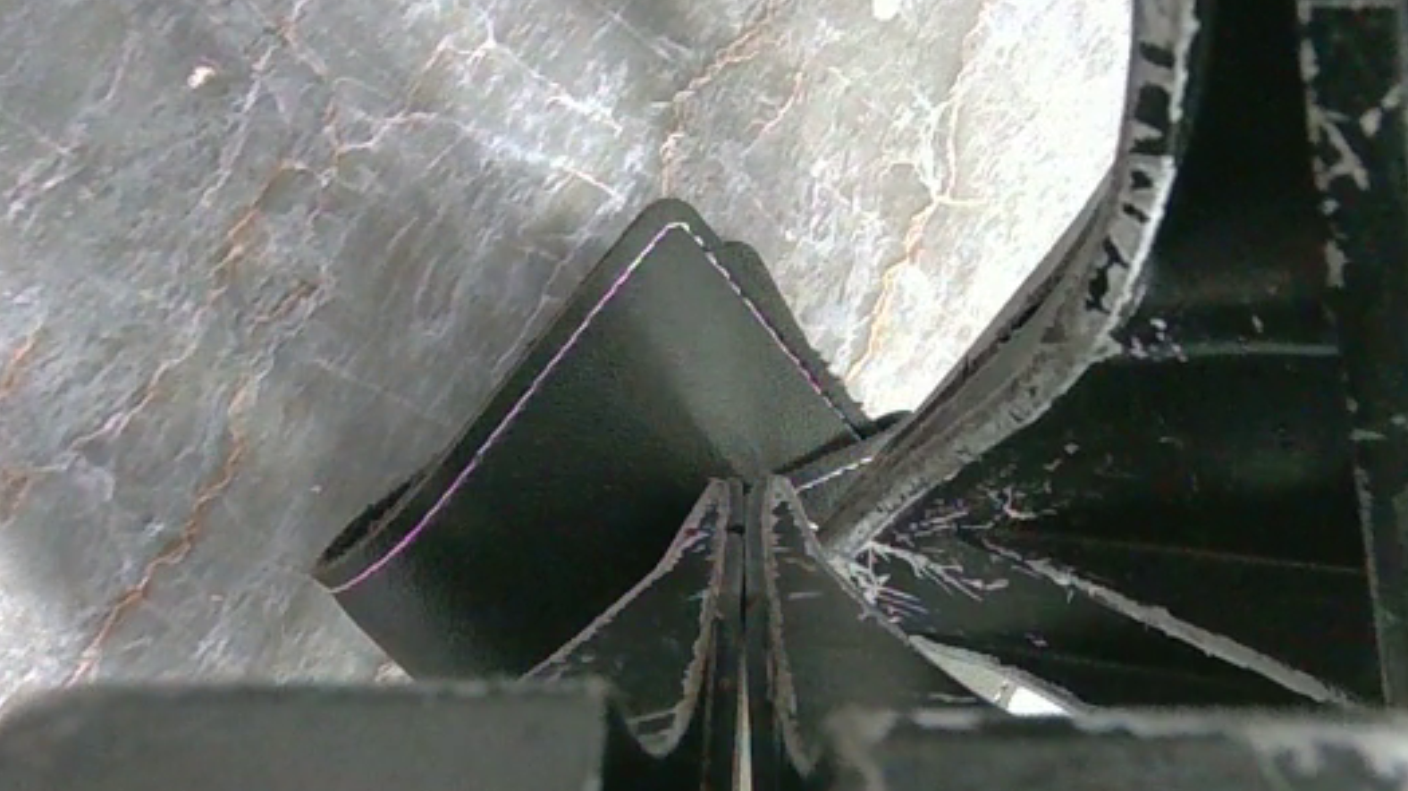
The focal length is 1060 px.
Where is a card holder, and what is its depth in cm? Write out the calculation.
Location: (596, 438)
Edges: (410, 668), (778, 300)
Span in pixels = sqrt((778 - 410)**2 + (668 - 300)**2) = 520 px
Physical span ~ 7.2 cm
Depth = focal length * physical span / span in pixels = 1060 * 7.2 / 520 = 14.7 cm
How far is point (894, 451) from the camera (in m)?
0.129
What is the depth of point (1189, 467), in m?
0.098
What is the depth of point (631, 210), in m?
0.160
